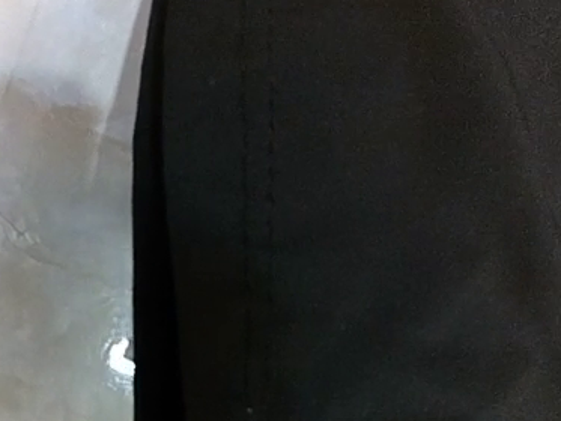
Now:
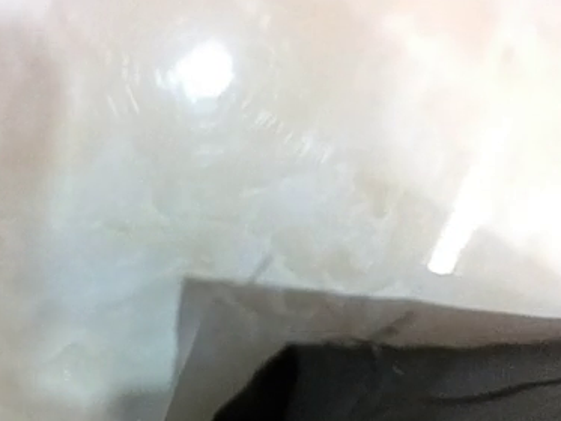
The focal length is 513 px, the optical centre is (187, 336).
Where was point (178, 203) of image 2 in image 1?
out of view
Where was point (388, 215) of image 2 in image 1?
out of view
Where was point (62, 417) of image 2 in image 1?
[55, 17]
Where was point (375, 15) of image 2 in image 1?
out of view
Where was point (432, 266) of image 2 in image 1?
out of view
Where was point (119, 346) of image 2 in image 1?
out of view
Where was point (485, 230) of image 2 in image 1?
out of view
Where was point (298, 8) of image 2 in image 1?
out of view
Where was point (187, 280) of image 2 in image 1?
out of view
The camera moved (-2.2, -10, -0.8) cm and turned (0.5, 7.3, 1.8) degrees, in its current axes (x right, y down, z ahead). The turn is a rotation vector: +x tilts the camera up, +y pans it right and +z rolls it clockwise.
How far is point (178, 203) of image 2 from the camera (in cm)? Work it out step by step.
In image 1: out of view, so can't triangulate
Depth ≈ 10.0 cm
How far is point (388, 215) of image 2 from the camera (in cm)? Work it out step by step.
In image 1: out of view, so can't triangulate
Depth ≈ 10.9 cm
